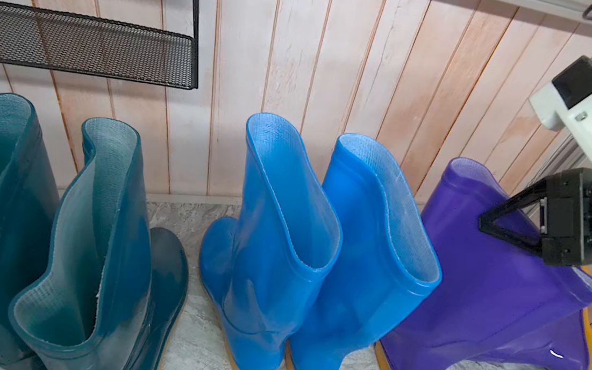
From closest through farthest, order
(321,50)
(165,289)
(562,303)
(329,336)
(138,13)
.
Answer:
(562,303) < (329,336) < (165,289) < (138,13) < (321,50)

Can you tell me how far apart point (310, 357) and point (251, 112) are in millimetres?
350

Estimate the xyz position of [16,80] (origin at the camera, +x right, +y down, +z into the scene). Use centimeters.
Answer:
(-35.1, -12.0, 48.6)

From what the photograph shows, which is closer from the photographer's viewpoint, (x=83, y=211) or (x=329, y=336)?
(x=83, y=211)

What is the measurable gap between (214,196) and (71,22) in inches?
11.73

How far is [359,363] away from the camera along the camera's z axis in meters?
0.468

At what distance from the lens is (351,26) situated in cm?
52.9

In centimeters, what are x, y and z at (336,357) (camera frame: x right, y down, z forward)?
(4.4, 17.8, 37.6)

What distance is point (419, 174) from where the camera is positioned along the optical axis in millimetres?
721

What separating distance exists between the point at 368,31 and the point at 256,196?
0.338 meters

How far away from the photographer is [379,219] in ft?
0.959

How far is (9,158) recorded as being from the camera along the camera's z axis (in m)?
0.266

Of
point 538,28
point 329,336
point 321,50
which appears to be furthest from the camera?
point 538,28

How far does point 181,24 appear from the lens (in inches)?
19.32

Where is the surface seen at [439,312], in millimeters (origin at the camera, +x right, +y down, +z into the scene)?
(155, 130, 372)

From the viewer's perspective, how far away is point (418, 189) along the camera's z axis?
0.746m

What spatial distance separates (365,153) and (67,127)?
436mm

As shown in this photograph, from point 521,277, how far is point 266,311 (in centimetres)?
22.1

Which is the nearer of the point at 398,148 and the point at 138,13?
the point at 138,13

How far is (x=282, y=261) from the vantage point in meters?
0.260

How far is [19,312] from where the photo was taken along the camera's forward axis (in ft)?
0.577

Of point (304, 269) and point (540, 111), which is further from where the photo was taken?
point (540, 111)

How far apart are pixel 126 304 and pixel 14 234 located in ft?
0.269
